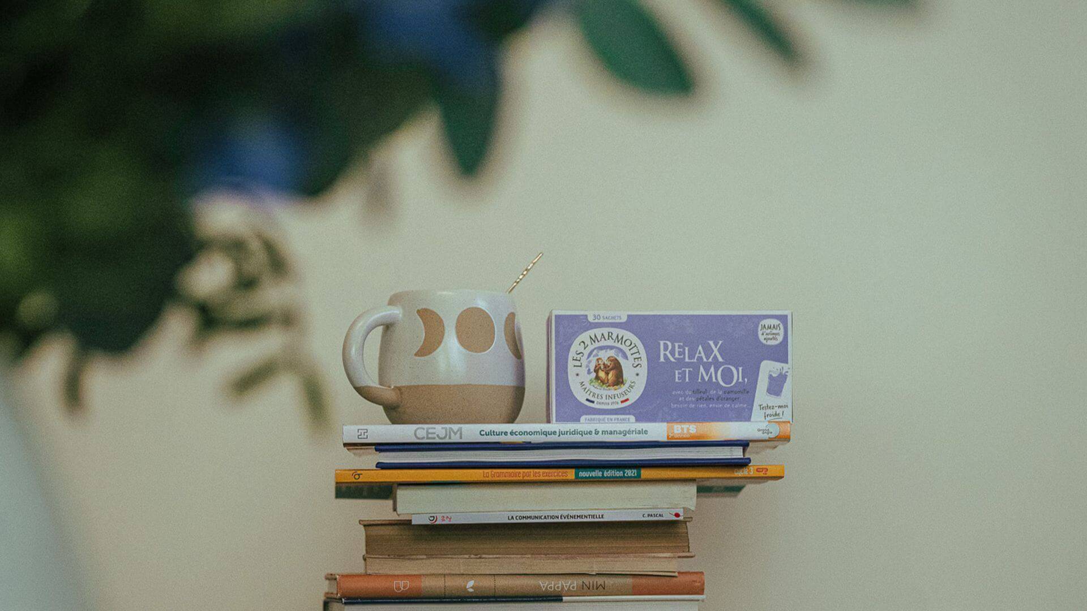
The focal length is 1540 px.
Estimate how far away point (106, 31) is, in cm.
45.9
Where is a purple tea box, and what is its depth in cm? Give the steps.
Position in the image: (668, 366)
Opposite edges: (549, 366), (790, 366)
Span in pixels = 790 - 549 = 241 px
Actual span ≈ 16.3 cm
Distance = focal length × actual span / span in pixels = 1540 × 16.3 / 241 = 104.2 cm
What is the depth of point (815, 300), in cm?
124.7
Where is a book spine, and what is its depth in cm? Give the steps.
Position in the image: (564, 474)
Opposite edges: (336, 477), (783, 471)
Span in pixels = √((783 - 336)² + (477 - 471)²) = 447 px
Actual span ≈ 29.4 cm
Distance = focal length × actual span / span in pixels = 1540 × 29.4 / 447 = 101.3 cm
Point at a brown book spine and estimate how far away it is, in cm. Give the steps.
Position in the image: (510, 586)
Opposite edges: (330, 586), (702, 582)
Span in pixels = √((702 - 330)² + (586 - 582)²) = 372 px
Actual span ≈ 24.2 cm
Distance = focal length × actual span / span in pixels = 1540 × 24.2 / 372 = 100.2 cm
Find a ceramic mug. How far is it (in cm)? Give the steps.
Position in the image: (441, 358)
Opposite edges: (343, 351), (524, 362)
Span in pixels = √((524 - 343)² + (362 - 351)²) = 181 px
Actual span ≈ 12.2 cm
Distance = focal length × actual span / span in pixels = 1540 × 12.2 / 181 = 103.8 cm
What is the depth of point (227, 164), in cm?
45.7
